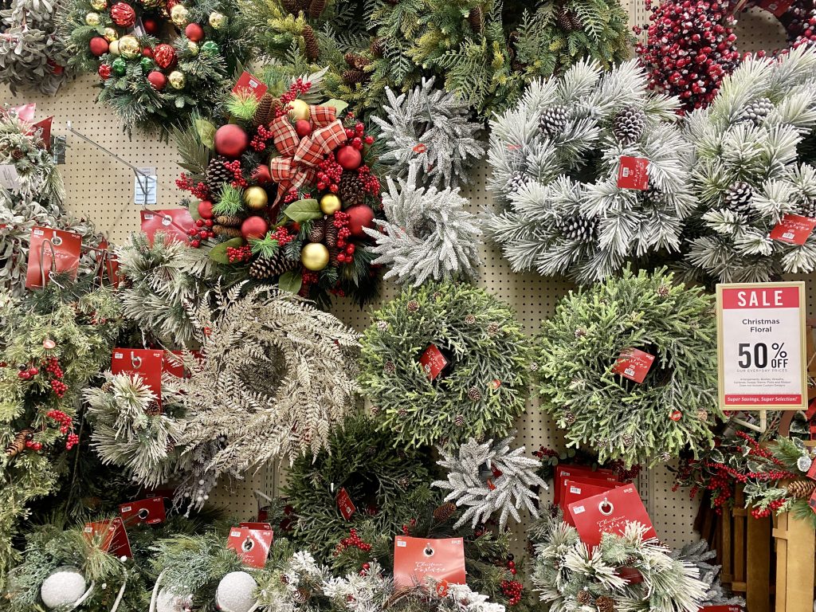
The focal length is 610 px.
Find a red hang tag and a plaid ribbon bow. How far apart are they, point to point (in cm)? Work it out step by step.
Red hang tag: pixel (609, 514), depth ≈ 155.4 cm
Plaid ribbon bow: pixel (303, 147), depth ≈ 160.3 cm
Gap in the image plane ≈ 122.6 cm
Depth gap = 160.3 − 155.4 = 4.9 cm
Total distance = √(gap in the image plane² + depth gap²) = √(122.6² + 4.9²) = 122.7 cm
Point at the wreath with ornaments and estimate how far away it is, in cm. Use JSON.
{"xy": [285, 190], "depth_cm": 164.7}
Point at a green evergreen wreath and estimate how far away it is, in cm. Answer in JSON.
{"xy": [617, 396], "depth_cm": 147.4}
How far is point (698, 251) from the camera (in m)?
1.56
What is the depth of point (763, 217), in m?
1.45
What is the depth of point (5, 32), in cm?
195.8
